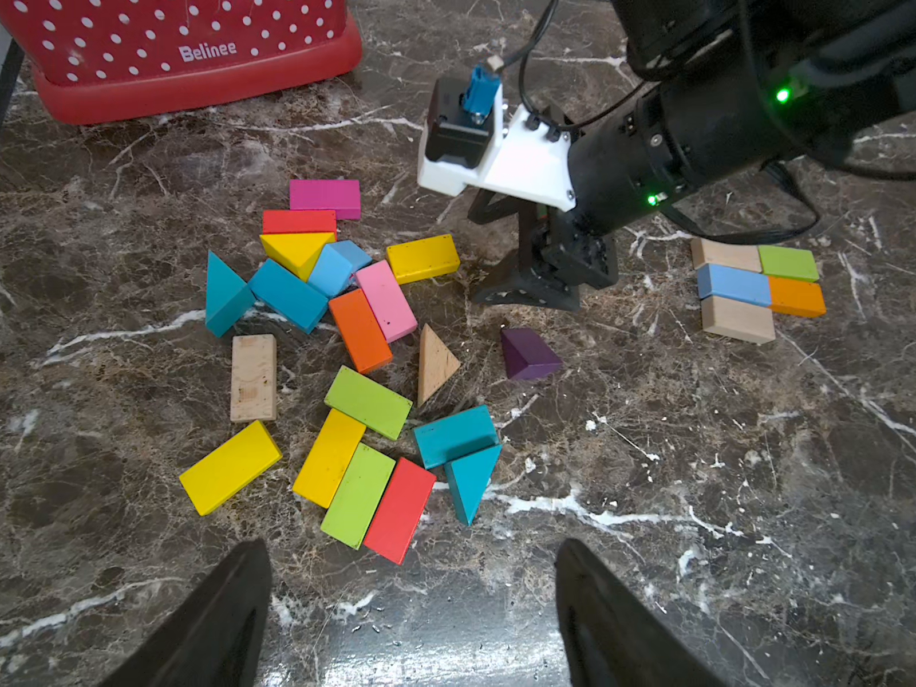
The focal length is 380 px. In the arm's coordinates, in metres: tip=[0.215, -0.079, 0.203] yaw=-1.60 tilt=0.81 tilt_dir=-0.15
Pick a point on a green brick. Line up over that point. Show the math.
Green brick: at (356, 496)
Where the gripper would land: (376, 513)
Error right in the picture ~ -0.014 m
Error up in the picture ~ 0.011 m
Picture right, in the arm's axes = (cos(yaw), sin(yaw)) = (cos(-1.60), sin(-1.60)) = (-0.029, -1.000)
Picture up, in the arm's axes = (-sin(yaw), cos(yaw)) = (1.000, -0.029)
Move = error right * picture right + error up * picture up = -0.014 * (-0.029, -1.000) + 0.011 * (1.000, -0.029) = (0.011, 0.014) m
New position = tip + move = (0.215, -0.079) + (0.011, 0.014) = (0.226, -0.065) m
Distance to move = sqrt(0.011**2 + 0.014**2) = 0.018 m
Already lined up (within 0.02 m)? 0.018 < 0.02, so yes
